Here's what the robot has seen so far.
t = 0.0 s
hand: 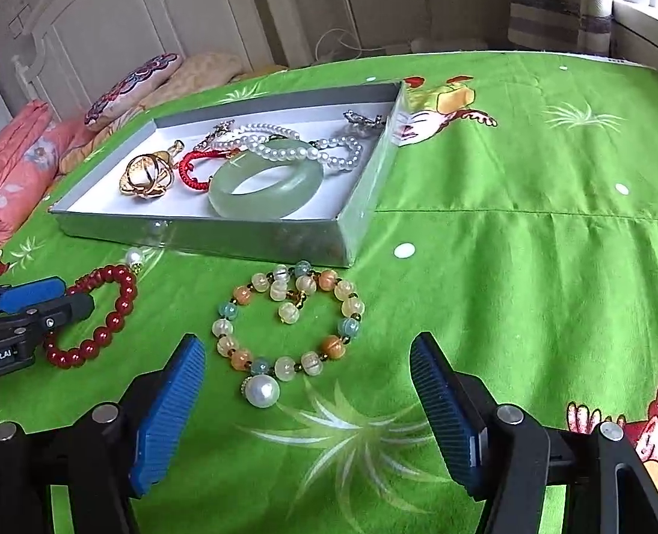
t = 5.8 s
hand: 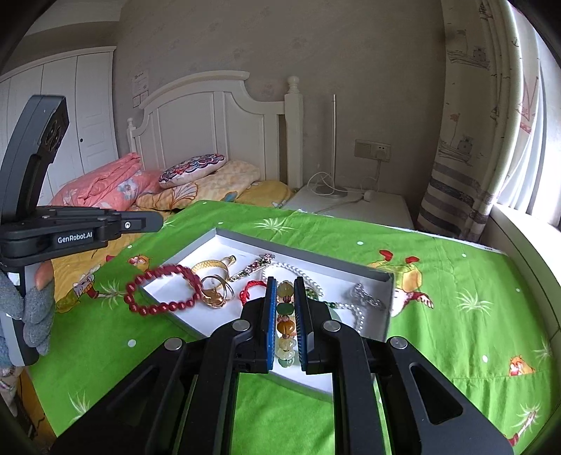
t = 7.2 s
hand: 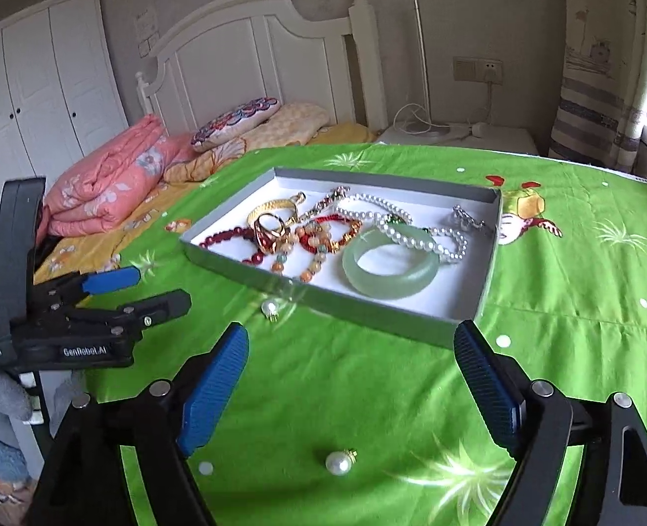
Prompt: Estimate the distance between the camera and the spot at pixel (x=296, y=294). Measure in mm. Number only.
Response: 231

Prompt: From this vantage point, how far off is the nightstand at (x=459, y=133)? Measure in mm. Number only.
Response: 837

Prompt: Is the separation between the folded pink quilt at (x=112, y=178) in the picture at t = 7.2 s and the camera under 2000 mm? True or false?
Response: true

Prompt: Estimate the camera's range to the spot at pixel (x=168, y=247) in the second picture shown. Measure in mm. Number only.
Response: 362

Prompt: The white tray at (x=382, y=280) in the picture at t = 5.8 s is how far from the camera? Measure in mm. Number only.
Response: 254

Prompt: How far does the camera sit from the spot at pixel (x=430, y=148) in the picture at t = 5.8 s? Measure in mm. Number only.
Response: 786

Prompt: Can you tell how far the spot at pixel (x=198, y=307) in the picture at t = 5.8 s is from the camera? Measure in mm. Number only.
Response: 244

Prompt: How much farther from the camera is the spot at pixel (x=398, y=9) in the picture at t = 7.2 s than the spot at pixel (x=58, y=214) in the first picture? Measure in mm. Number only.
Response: 486

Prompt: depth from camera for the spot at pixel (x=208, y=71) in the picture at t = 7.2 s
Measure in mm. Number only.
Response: 1209

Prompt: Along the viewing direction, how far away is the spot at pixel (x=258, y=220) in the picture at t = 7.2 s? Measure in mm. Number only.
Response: 327

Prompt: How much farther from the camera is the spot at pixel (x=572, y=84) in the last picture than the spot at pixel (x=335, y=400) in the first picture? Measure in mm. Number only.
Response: 328

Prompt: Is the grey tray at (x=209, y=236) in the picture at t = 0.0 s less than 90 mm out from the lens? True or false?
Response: false

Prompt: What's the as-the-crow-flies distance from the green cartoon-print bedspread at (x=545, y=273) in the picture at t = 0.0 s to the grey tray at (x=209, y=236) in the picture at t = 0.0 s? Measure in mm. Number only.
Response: 176

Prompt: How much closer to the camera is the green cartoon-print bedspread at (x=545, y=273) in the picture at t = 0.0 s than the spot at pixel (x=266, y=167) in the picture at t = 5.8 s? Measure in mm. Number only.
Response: 987

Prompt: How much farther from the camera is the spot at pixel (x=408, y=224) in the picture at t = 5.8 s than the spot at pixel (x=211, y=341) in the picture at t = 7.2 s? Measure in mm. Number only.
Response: 479

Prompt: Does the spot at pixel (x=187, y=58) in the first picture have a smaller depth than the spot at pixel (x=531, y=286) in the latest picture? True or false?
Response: false

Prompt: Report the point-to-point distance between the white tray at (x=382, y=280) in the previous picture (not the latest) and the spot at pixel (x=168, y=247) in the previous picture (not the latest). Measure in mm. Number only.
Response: 359

